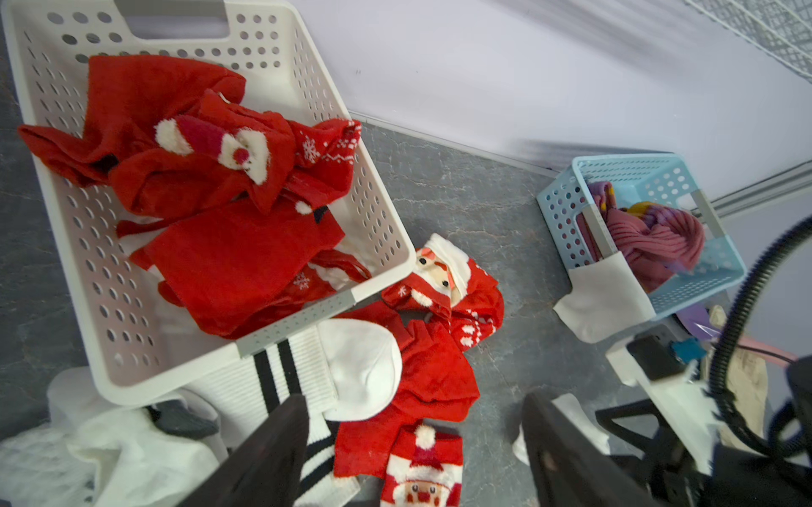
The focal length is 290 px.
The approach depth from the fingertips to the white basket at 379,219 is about 19.3 centimeters.
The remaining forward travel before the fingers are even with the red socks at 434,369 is 13.2 centimeters.
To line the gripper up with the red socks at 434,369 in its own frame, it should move 2.4 centimeters to the right and 12.9 centimeters down.
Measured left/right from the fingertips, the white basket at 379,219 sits 2.9 centimeters to the left.
